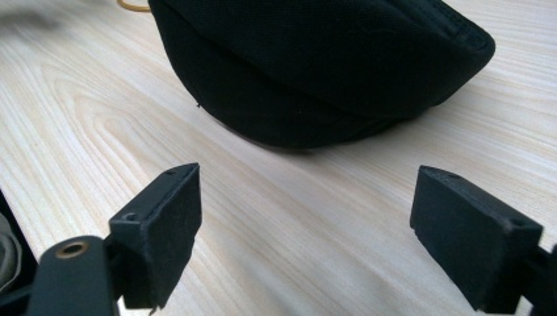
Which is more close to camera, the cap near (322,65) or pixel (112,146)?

the cap near (322,65)

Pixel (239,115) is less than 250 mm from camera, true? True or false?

true

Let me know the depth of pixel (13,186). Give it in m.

about 0.172 m

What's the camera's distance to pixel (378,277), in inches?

about 4.6 in

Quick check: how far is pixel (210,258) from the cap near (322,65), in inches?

about 3.9 in

